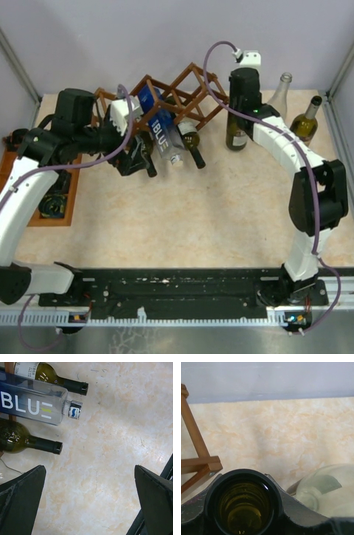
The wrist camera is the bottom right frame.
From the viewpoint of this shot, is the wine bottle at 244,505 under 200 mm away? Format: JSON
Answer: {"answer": true}
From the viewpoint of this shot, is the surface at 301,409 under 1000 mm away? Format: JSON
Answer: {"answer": true}
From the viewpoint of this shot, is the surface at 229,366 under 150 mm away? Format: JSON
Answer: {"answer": false}
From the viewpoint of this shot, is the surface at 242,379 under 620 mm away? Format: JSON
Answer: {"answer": true}
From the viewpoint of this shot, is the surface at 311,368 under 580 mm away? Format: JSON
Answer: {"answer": true}
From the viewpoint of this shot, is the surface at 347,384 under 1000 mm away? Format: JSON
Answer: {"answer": true}
